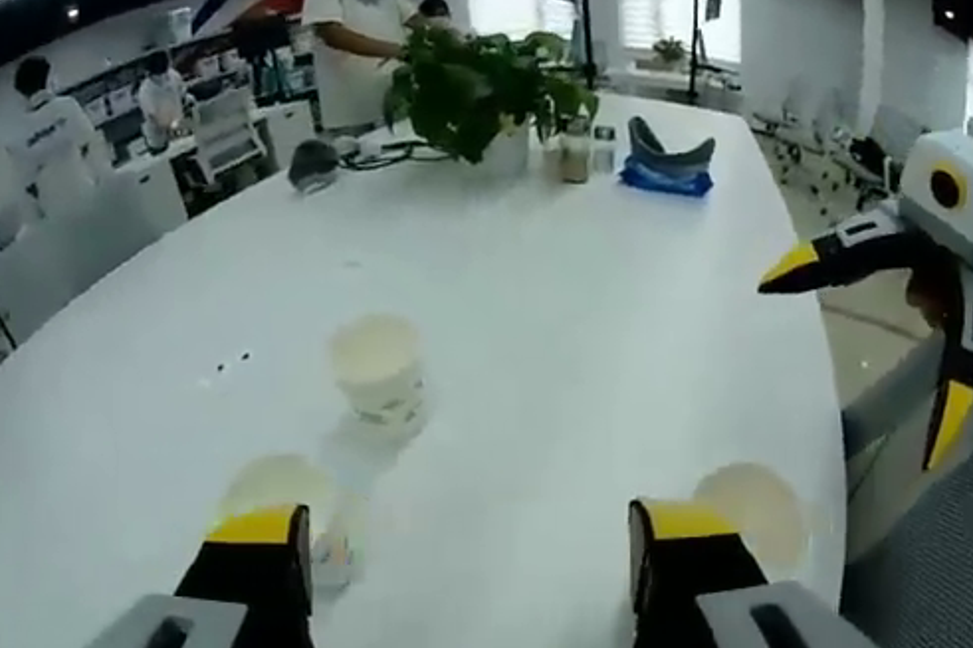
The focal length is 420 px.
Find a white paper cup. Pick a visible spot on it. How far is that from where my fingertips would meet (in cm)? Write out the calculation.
Where the fingertips would meet: pixel (457, 471), depth ≈ 12.4 cm
White paper cup: pixel (373, 351), depth ≈ 29.5 cm
Ahead = object depth - fingertip depth = 29.5 - 12.4 = 17.1 cm
Right of the fingertips ≈ -6.3 cm
Down from the fingertips ≈ -2.0 cm
Distance = √(ahead² + right² + down²) = √(17.1² + (-6.3)² + (-2.0)²) = 18.3 cm
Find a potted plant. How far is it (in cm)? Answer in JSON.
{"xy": [470, 94], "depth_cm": 60.2}
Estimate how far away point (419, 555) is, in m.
0.246
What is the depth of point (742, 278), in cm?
46.2
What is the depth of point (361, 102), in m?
1.337
